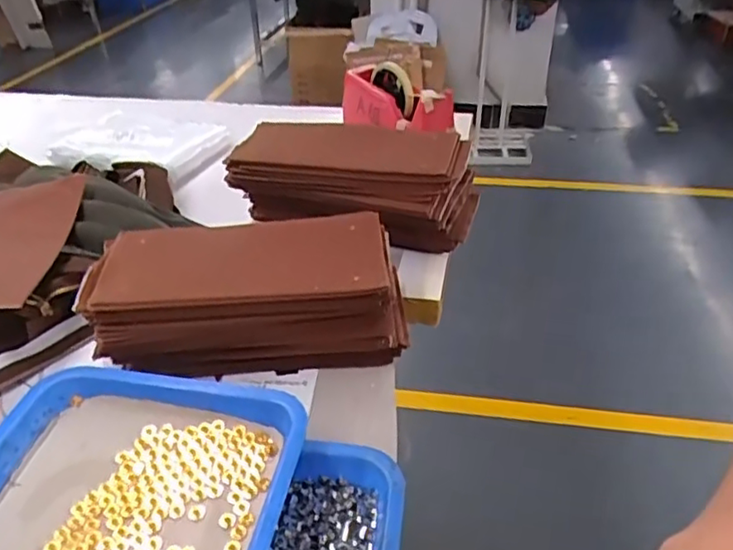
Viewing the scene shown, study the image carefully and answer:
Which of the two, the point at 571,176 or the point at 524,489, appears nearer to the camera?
the point at 524,489

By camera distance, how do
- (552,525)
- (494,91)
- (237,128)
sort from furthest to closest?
1. (494,91)
2. (552,525)
3. (237,128)

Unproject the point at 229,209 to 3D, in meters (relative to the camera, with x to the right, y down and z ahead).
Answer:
(-0.171, -0.083, 0.771)

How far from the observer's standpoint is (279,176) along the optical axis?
26.50 inches

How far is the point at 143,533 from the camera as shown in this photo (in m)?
0.406

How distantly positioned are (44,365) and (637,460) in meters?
1.182

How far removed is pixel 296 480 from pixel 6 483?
0.670 feet

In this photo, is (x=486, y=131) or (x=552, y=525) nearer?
(x=552, y=525)

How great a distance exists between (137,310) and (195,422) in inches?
4.27

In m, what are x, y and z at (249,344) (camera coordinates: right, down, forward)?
(-0.103, 0.061, 0.539)

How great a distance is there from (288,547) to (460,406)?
1.015 m

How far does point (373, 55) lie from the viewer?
2168mm

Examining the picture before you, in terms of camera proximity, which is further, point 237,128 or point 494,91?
point 494,91

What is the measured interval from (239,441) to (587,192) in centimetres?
189.7

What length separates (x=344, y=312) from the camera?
0.531m

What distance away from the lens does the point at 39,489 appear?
0.433 m

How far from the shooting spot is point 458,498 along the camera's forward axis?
1319 mm

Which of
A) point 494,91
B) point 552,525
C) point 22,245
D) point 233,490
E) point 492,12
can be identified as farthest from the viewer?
point 494,91

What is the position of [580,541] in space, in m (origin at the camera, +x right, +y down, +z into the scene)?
(0.439, 0.548, 1.265)

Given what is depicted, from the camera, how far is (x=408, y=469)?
1.341 meters

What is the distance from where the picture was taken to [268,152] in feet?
2.310

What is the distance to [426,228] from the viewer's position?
649 millimetres

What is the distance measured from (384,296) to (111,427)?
0.239 meters
